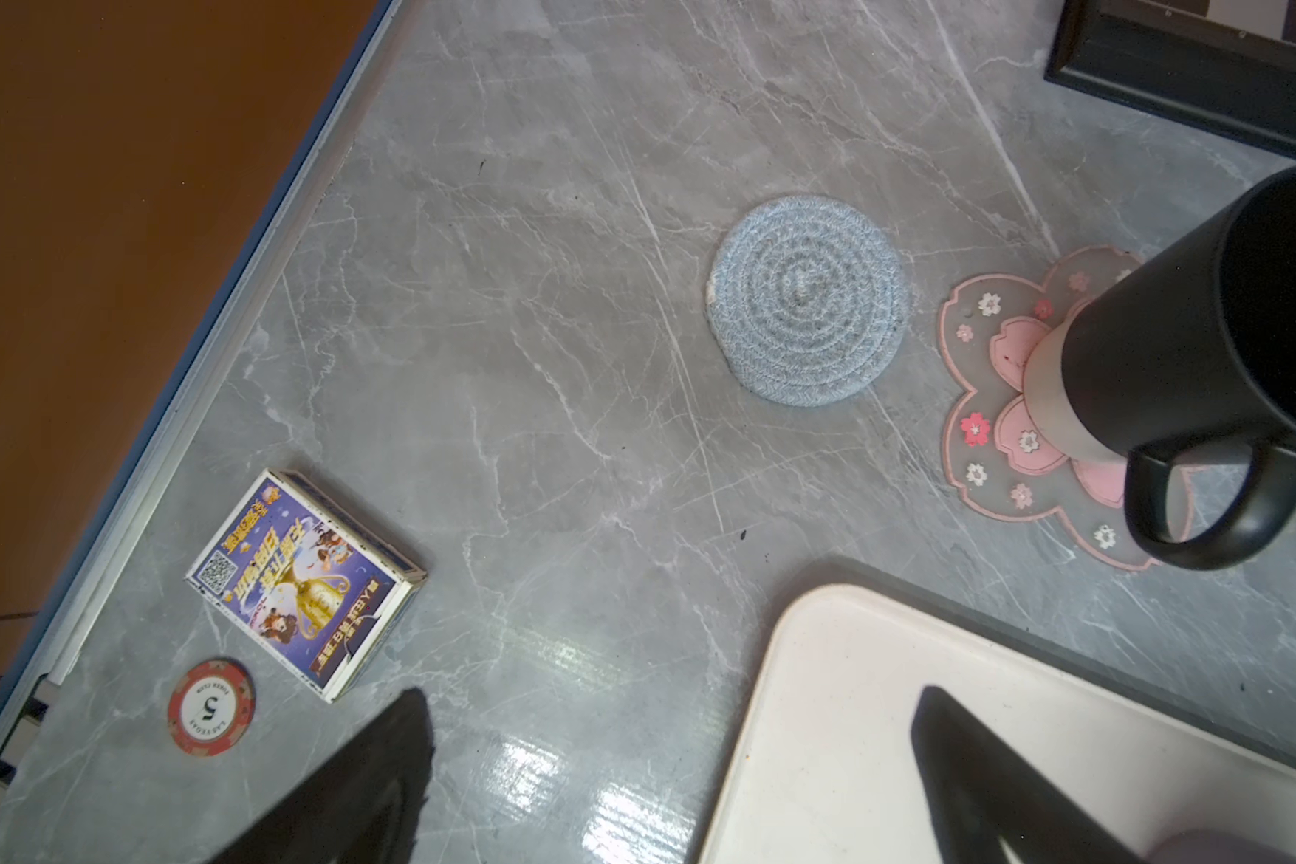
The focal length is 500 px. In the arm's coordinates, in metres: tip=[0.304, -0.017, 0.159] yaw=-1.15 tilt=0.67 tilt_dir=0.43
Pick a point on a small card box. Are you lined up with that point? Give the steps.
Small card box: at (304, 579)
Going straight down, the gripper lands at: (669, 615)
Offset right in the picture ~ -0.168 m
Offset up in the picture ~ 0.017 m
Picture right, in the arm's axes = (cos(yaw), sin(yaw)) = (cos(-1.15), sin(-1.15)) = (0.408, -0.913)
Picture up, in the arm's axes = (-sin(yaw), cos(yaw)) = (0.913, 0.408)
Move = offset right * picture right + offset up * picture up = -0.168 * (0.408, -0.913) + 0.017 * (0.913, 0.408) = (-0.053, 0.160) m
Target = tip + move = (0.304, -0.017) + (-0.053, 0.160) = (0.251, 0.143) m
Distance to move = sqrt((-0.053)**2 + 0.160**2) = 0.169 m
Lined up (within 0.02 m)? 0.169 >= 0.02, so no
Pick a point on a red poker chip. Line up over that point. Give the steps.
Red poker chip: at (210, 708)
Going straight down, the gripper lands at: (669, 615)
Offset right in the picture ~ -0.217 m
Offset up in the picture ~ -0.040 m
Picture right, in the arm's axes = (cos(yaw), sin(yaw)) = (cos(-1.15), sin(-1.15)) = (0.408, -0.913)
Picture up, in the arm's axes = (-sin(yaw), cos(yaw)) = (0.913, 0.408)
Move = offset right * picture right + offset up * picture up = -0.217 * (0.408, -0.913) + (-0.040) * (0.913, 0.408) = (-0.125, 0.182) m
Target = tip + move = (0.304, -0.017) + (-0.125, 0.182) = (0.179, 0.165) m
Distance to move = sqrt((-0.125)**2 + 0.182**2) = 0.221 m
Already lined up (within 0.02 m)? 0.221 >= 0.02, so no
